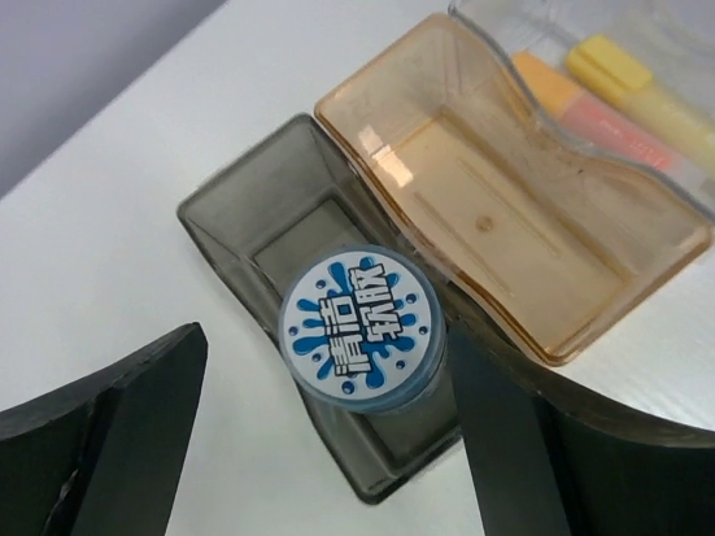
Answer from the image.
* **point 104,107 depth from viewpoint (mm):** 372
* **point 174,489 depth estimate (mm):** 121
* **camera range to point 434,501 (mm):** 236
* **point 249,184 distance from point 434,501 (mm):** 175
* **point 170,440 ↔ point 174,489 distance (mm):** 13
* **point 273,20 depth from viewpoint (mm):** 362
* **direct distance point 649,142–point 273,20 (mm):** 258
